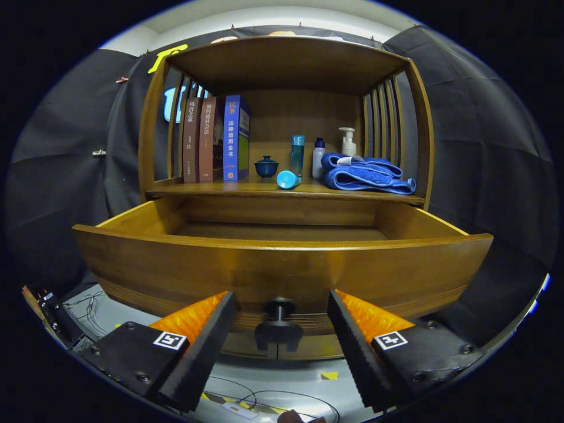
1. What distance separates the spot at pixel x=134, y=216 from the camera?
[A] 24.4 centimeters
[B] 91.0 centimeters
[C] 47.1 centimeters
A
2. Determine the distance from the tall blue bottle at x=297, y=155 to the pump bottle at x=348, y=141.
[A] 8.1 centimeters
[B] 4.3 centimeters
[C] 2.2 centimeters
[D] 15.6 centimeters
D
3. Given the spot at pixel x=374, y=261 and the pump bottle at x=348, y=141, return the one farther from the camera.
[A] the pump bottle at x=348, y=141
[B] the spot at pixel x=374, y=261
A
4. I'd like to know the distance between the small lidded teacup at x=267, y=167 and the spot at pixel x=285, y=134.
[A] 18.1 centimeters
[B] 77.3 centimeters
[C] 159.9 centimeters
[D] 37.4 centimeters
A
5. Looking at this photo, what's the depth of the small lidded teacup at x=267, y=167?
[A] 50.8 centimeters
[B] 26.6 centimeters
A
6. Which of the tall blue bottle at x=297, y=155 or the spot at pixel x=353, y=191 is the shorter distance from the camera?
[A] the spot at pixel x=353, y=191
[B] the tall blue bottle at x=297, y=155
A
